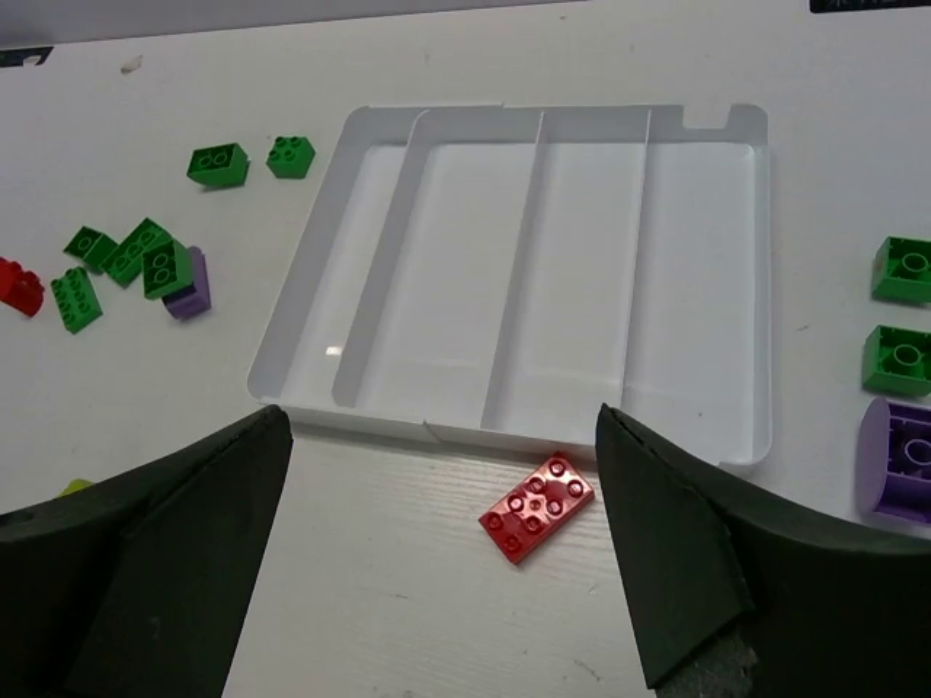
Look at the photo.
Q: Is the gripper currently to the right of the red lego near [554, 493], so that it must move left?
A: no
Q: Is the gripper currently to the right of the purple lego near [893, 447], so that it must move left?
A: no
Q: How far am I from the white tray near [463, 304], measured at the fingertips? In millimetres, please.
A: Around 277 mm, I'd say.
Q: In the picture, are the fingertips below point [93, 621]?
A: No.
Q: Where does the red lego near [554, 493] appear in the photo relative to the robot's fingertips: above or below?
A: In the photo, the red lego near [554, 493] is below the robot's fingertips.
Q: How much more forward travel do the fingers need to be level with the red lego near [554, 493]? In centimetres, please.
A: Still 6.8 cm.
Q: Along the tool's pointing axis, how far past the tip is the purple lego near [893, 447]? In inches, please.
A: 2.5 in.
